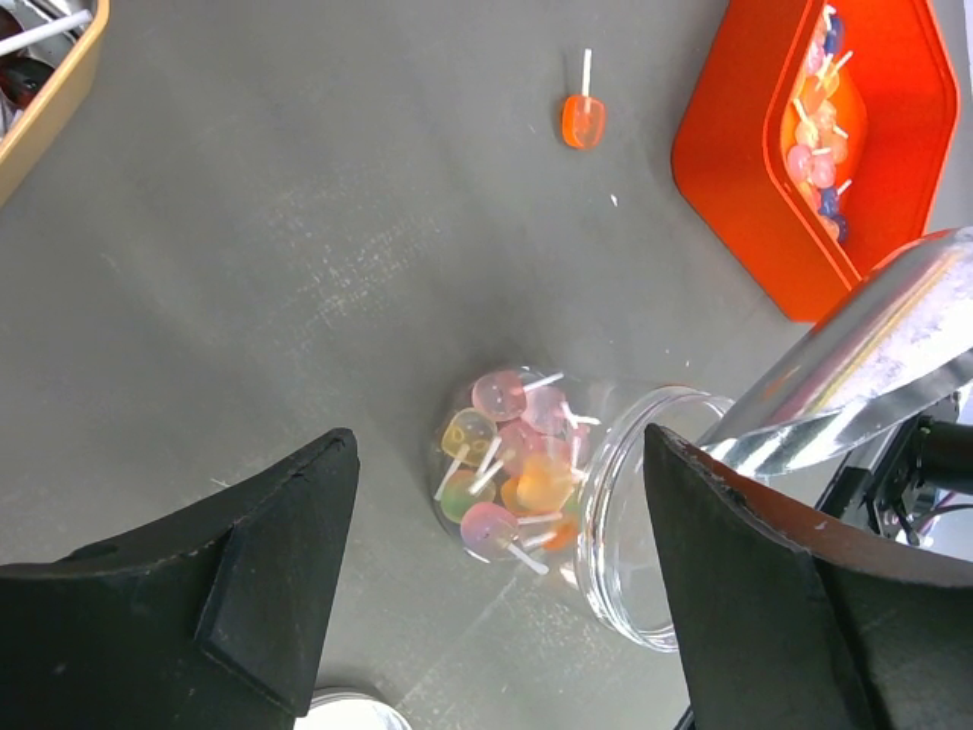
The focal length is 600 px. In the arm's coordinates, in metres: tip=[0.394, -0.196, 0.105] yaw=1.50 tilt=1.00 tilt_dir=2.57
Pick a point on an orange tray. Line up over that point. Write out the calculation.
Orange tray: at (897, 99)
Going straight down, the gripper lands at: (358, 409)
Offset right in the picture ≈ 0.397 m
Offset up in the picture ≈ 0.197 m
Picture right, in the arm's axes = (cos(yaw), sin(yaw)) = (cos(1.50), sin(1.50)) = (0.071, 0.997)
Picture up, in the arm's axes = (-sin(yaw), cos(yaw)) = (-0.997, 0.071)
Move = offset right × picture right + offset up × picture up = 0.397 × (0.071, 0.997) + 0.197 × (-0.997, 0.071) = (-0.168, 0.410) m
Target = tip + move = (0.394, -0.196) + (-0.168, 0.410) = (0.226, 0.214) m
Distance to move = √((-0.168)² + 0.410²) = 0.443 m
Already lined up (within 0.02 m)? 0.443 ≥ 0.02, so no
